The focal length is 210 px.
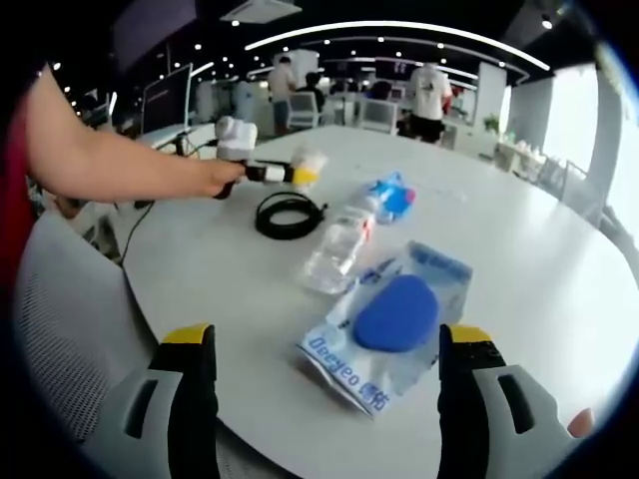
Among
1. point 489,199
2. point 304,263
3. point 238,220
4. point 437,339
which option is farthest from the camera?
point 489,199

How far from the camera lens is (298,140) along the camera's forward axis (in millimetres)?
829

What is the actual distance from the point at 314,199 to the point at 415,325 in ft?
0.989

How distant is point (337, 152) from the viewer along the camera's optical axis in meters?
0.676

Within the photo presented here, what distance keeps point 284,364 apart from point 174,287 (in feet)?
0.604

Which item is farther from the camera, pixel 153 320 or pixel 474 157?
pixel 474 157

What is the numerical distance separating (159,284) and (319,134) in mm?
908

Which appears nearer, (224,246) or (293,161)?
(224,246)

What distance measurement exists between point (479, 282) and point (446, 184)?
35.9cm

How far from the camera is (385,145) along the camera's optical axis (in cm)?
79.7

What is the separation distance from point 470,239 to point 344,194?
266 millimetres

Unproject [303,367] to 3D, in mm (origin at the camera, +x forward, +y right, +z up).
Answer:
(168, -19, -122)

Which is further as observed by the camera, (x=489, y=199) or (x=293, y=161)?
(x=489, y=199)

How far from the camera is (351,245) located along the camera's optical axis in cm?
24.3

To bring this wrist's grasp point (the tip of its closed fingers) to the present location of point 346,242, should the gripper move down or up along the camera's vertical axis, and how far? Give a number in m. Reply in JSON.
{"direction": "up", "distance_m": 0.047}

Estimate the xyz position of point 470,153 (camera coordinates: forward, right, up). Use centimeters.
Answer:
(228.4, 205.4, 115.3)

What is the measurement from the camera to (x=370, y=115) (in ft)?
7.244

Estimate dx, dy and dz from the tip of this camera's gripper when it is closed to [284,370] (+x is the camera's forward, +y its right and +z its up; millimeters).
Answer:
(37, -48, -70)

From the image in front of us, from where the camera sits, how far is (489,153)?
2.367 metres

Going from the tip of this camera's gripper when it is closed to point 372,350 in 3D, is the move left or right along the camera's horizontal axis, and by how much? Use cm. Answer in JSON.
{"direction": "right", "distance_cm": 3.4}

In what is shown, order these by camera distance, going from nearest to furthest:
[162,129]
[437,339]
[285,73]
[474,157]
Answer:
[437,339] < [162,129] < [474,157] < [285,73]

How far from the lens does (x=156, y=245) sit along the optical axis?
295mm

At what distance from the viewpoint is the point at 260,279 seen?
253mm

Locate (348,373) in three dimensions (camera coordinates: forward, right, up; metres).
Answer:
(0.148, 0.021, -0.114)

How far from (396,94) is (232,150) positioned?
3169 millimetres

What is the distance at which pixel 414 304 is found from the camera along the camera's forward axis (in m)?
0.206

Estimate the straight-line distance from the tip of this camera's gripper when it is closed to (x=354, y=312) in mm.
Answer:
90
